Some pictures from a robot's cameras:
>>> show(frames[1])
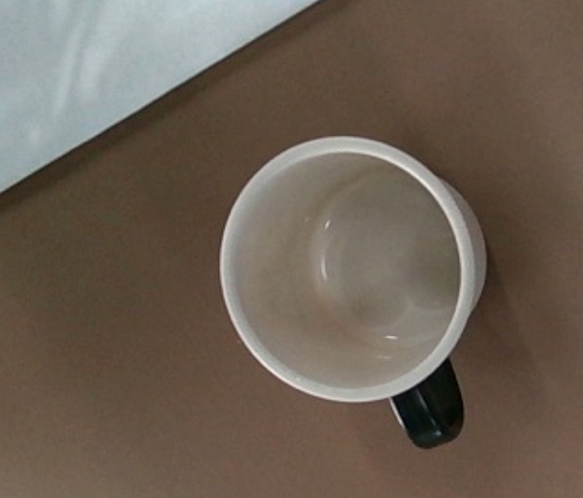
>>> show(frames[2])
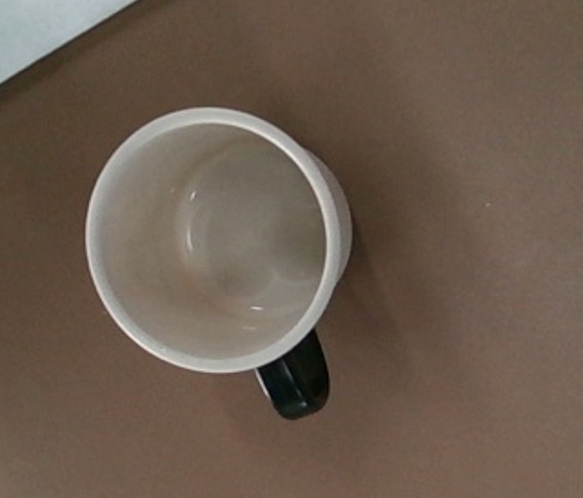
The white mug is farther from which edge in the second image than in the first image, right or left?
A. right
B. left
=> A. right
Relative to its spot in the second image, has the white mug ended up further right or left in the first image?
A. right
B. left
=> A. right
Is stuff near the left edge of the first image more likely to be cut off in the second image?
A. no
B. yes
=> B. yes
